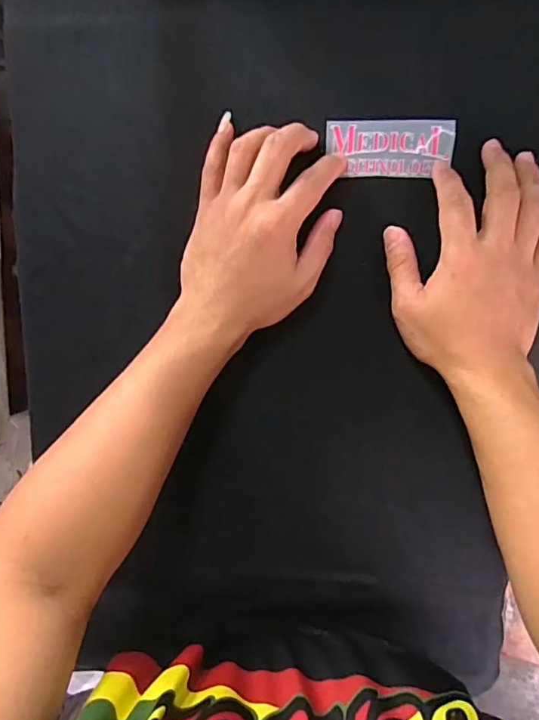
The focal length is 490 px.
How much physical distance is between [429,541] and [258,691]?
0.610 feet

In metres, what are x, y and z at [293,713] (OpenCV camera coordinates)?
(0.014, 0.207, 0.265)

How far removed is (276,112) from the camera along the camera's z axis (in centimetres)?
39.7

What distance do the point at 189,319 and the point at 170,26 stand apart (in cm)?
22.7

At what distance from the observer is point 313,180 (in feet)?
1.187

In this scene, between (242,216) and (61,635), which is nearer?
(61,635)

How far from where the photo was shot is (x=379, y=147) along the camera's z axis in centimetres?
39.4

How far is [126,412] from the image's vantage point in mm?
327

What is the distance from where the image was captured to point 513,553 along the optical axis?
12.45 inches

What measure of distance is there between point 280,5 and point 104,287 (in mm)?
249

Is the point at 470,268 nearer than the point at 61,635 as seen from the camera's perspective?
No

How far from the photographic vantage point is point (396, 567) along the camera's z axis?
39.6 cm

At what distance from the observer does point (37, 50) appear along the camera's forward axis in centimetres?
40.8

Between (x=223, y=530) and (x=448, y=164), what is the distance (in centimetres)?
33.4

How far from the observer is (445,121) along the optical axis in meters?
0.391

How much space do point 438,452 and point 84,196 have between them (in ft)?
1.142

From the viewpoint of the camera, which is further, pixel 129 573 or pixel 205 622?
pixel 129 573

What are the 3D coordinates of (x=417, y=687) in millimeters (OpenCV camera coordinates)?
(99, 217, 303)

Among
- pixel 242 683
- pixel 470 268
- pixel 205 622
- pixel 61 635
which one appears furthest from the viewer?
pixel 205 622

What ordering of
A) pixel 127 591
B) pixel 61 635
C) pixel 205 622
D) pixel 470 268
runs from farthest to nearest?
pixel 127 591 → pixel 205 622 → pixel 470 268 → pixel 61 635

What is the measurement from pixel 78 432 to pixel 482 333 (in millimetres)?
282

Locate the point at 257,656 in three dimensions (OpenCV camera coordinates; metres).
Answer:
(-0.009, 0.214, 0.332)

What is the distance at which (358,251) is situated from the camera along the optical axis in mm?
394
